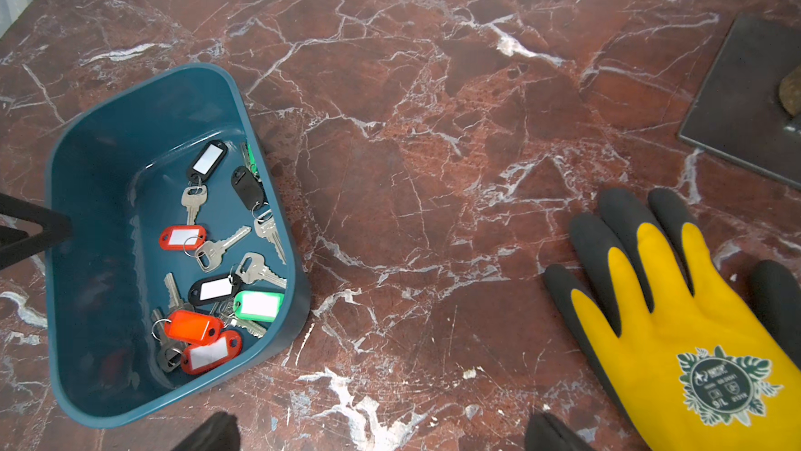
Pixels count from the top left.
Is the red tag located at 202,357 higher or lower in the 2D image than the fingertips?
higher
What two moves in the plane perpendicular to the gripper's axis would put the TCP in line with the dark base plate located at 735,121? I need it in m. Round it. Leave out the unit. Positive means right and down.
0.29, -0.07
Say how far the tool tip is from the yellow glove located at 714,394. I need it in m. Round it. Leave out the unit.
0.21
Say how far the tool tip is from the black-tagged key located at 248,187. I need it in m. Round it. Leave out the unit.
0.25
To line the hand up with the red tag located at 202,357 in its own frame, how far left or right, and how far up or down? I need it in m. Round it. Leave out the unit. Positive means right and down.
-0.14, 0.09
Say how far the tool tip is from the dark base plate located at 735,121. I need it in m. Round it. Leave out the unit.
0.36
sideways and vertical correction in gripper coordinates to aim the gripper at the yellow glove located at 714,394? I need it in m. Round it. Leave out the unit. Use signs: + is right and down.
0.19, 0.06
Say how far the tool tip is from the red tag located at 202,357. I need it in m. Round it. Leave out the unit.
0.21
